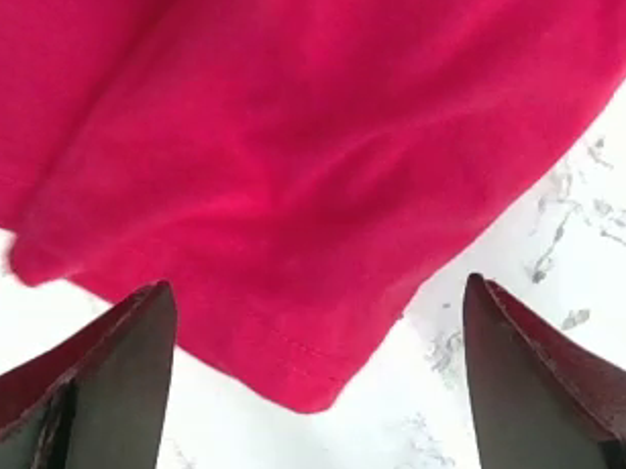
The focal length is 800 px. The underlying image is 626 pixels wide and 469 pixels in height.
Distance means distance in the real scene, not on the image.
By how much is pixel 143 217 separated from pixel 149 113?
28mm

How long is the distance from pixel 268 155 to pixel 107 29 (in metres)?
0.051

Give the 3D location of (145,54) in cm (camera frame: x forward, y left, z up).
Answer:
(19.5, 4.1, 4.4)

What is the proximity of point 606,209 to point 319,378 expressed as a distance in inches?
3.93

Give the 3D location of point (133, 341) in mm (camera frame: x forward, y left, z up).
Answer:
(117, 26, -15)

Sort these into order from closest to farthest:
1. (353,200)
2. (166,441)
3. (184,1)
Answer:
(184,1), (353,200), (166,441)

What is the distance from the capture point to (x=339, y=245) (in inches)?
8.52

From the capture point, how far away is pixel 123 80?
0.653 feet

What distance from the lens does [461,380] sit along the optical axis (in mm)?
275

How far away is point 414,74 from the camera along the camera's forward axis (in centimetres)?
19.7

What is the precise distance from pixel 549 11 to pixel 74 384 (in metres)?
0.147

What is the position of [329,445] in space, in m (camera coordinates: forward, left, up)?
(0.289, -0.006, -0.075)

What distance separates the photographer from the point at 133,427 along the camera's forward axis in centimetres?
11.8

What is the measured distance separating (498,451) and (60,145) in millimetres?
141

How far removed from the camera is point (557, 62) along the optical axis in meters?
0.197

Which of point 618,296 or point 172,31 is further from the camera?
point 618,296

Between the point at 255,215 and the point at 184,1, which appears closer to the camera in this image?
the point at 184,1

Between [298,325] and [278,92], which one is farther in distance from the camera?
[298,325]

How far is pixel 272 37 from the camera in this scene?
0.636 ft

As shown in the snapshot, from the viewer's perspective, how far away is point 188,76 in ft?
0.650

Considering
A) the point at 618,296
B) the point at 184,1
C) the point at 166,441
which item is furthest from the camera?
the point at 166,441

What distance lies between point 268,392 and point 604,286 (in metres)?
0.112

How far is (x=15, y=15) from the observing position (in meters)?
0.191
